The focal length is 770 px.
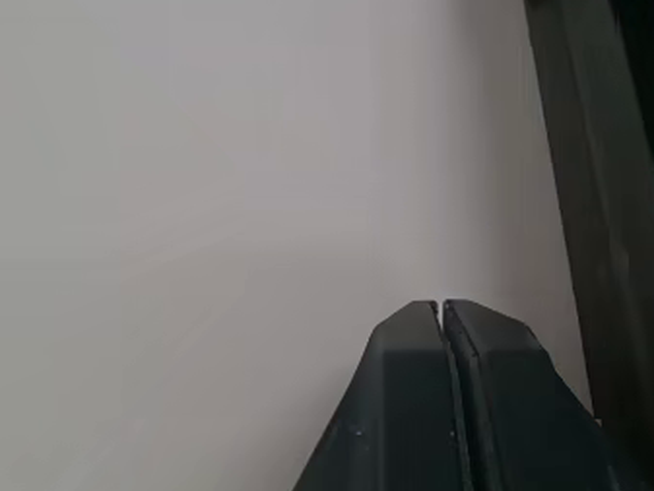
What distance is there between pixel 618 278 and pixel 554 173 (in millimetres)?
33

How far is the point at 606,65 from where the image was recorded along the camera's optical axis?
107mm

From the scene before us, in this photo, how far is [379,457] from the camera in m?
0.06

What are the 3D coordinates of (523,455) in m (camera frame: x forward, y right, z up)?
(0.062, 0.016, -0.017)

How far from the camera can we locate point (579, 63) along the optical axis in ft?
0.38

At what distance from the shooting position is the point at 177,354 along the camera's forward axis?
0.351 ft

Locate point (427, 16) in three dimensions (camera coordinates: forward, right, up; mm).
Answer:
(143, 19, 43)

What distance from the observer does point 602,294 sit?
103mm

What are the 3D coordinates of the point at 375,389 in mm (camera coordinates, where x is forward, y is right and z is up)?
(71, 5, -13)

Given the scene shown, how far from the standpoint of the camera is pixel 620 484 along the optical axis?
61 millimetres

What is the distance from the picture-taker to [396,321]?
0.08m

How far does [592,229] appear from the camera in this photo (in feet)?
0.35

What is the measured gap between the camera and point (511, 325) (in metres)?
0.08
